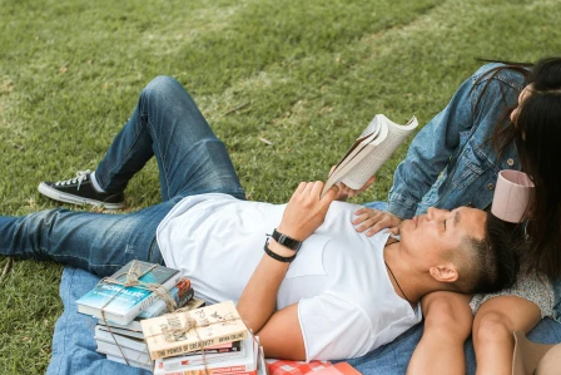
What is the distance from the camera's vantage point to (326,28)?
309 inches

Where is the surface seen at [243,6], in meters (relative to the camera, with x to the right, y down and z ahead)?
(-0.42, -2.12, 8.56)

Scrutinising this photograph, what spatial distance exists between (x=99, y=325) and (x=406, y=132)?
5.44 feet

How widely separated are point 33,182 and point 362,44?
392cm

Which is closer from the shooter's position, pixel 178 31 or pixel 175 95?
pixel 175 95

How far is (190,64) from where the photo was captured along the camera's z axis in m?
7.08

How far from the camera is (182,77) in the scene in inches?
268

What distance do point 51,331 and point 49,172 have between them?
5.97 feet

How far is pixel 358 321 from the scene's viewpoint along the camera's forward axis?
123 inches

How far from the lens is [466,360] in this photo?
343cm

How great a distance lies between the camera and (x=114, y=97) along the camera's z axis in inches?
253

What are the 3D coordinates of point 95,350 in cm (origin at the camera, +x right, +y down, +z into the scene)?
(-90, 80, 346)

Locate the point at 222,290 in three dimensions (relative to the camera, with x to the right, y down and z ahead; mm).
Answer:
(-284, 507, 3460)

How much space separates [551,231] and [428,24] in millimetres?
5531

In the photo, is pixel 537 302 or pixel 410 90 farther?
pixel 410 90

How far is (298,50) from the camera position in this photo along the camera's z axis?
7312 millimetres

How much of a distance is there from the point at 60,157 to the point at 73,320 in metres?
2.13

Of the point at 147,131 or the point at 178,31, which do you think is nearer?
the point at 147,131

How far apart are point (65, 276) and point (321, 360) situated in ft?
5.14

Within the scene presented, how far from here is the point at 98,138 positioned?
5737 millimetres

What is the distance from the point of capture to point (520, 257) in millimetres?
3404

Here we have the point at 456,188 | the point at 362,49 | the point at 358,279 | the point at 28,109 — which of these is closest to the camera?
the point at 358,279

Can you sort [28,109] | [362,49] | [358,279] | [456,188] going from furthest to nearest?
1. [362,49]
2. [28,109]
3. [456,188]
4. [358,279]
